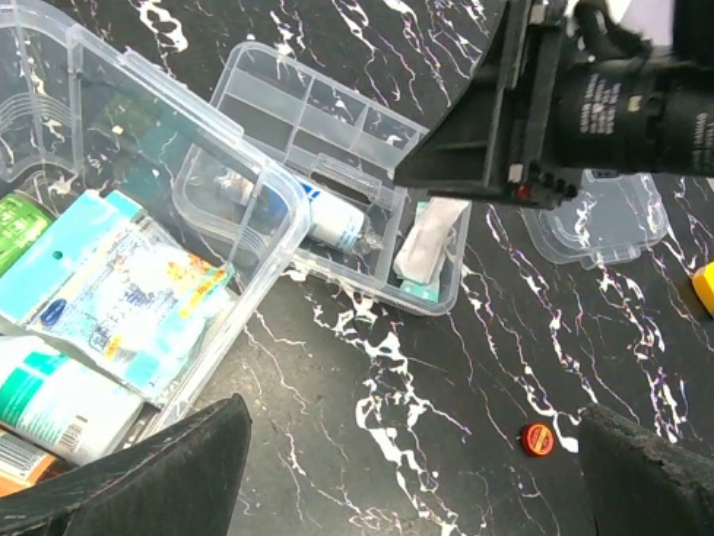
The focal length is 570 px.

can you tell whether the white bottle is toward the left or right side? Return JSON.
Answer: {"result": "left"}
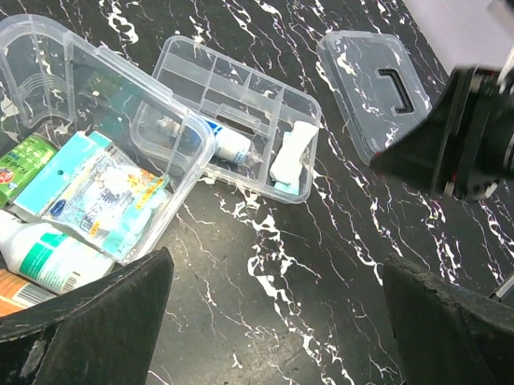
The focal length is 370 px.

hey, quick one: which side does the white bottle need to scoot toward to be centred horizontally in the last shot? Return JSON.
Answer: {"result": "right"}
